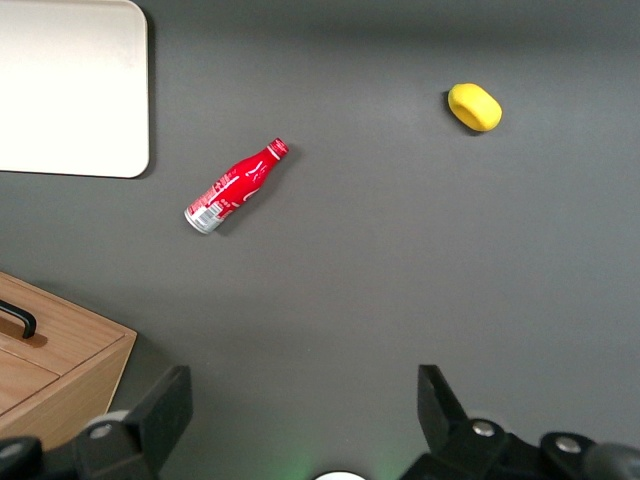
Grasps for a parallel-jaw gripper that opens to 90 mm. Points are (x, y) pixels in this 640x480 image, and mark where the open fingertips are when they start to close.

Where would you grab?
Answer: [[456, 81], [489, 133]]

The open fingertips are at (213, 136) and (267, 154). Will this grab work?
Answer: No

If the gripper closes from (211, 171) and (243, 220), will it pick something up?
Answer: Yes

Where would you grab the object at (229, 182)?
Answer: [[223, 167], [255, 201]]

